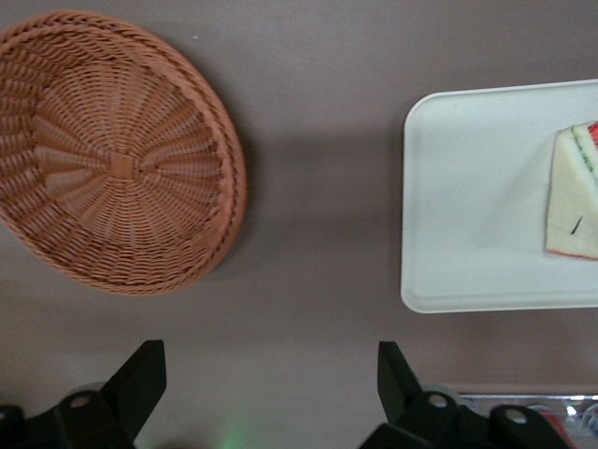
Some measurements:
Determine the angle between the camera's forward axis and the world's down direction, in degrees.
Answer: 23
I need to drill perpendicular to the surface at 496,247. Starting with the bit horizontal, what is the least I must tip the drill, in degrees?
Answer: 90
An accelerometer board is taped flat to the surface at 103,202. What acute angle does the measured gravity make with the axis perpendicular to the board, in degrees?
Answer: 1
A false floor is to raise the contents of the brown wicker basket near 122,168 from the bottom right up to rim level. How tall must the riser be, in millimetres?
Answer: 43
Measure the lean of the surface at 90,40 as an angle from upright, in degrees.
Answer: 26
